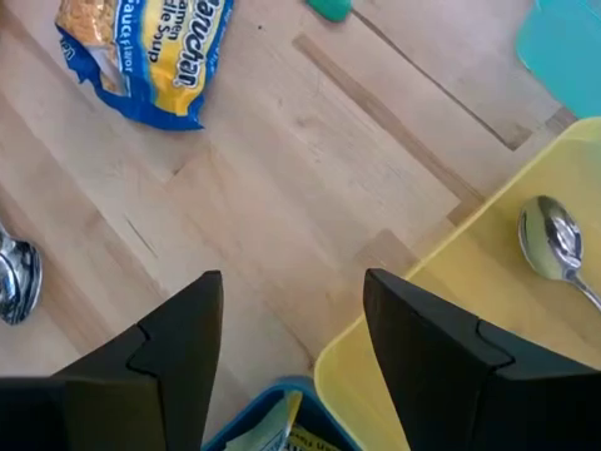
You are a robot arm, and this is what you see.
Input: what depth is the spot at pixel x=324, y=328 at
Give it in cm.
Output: Roughly 25.5 cm.
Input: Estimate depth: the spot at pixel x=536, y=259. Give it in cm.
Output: Roughly 23.7 cm.
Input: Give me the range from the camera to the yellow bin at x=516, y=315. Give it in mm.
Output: Roughly 249 mm.
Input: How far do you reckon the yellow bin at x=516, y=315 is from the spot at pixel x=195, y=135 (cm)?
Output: Roughly 23.0 cm.
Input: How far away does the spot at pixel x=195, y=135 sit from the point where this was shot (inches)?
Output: Roughly 10.9 in.
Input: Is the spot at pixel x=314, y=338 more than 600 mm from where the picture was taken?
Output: No.
